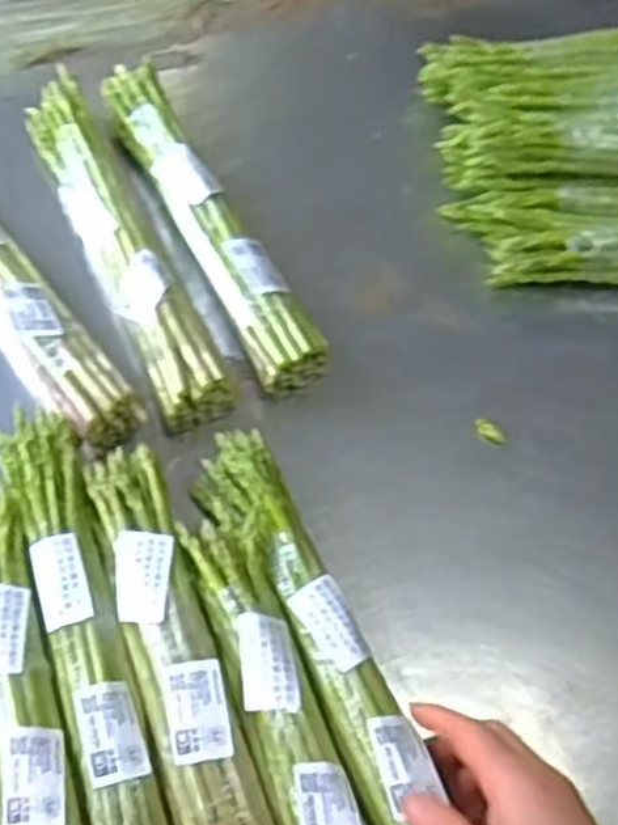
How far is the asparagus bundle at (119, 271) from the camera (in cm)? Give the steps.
Edges: (50, 82), (206, 422)
Actual size ≈ 25.9 cm
Apparent size = √((206 − 50)² + (422 − 82)²) = 374 px
Focal length ≈ 900 px
Distance from the camera = focal length × actual size ÷ apparent size = 900 × 25.9 ÷ 374 = 62.3 cm
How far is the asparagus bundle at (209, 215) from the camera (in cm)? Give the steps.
Edges: (123, 66), (305, 385)
Actual size ≈ 26.0 cm
Apparent size = √((305 − 123)² + (385 − 66)²) = 367 px
Distance from the camera = focal length × actual size ÷ apparent size = 900 × 26.0 ÷ 367 = 63.8 cm
